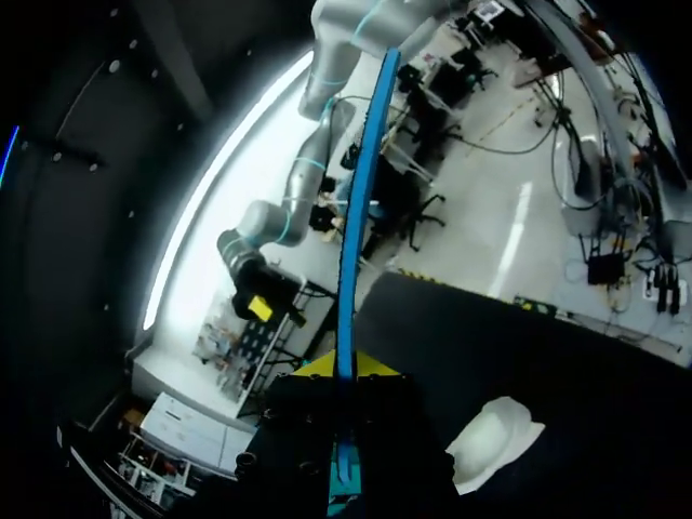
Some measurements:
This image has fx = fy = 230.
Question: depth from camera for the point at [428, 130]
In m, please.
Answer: 2.752 m

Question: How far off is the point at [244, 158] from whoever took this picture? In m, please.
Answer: 2.715 m

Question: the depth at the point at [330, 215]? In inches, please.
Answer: 111.4 in

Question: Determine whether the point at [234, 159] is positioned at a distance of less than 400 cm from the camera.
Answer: yes

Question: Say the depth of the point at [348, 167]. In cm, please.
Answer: 181.9 cm

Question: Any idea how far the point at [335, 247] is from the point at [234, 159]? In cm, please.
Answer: 195.1 cm

